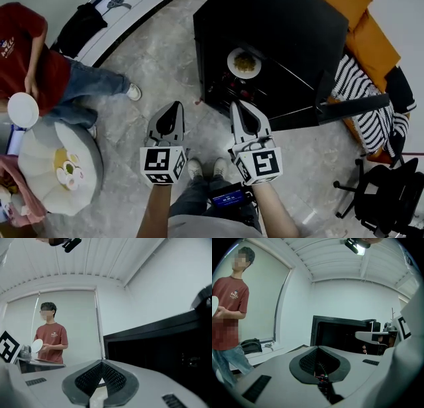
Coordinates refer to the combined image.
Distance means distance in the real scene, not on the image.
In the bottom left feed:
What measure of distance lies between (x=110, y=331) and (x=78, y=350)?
2.829 ft

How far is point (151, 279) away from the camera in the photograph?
1.209 metres

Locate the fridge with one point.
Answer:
(175, 348)

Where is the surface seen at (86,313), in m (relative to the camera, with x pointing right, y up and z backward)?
(-0.501, 0.269, -1.608)

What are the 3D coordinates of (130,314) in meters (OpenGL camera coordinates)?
(0.723, 0.260, -1.775)

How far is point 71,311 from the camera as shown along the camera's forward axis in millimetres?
1483

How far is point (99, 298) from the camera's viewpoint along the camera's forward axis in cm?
158.1

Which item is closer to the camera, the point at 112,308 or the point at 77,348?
the point at 77,348

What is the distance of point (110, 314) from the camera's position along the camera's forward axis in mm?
1536

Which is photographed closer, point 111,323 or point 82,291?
point 111,323

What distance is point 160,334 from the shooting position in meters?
0.108

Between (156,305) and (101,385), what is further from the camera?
(156,305)

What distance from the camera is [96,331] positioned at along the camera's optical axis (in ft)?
5.085

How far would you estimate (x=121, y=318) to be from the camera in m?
1.613

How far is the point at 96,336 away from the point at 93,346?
0.238m

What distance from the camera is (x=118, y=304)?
1743mm

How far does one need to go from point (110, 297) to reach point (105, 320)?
721 mm

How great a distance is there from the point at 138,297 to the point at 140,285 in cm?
34.9
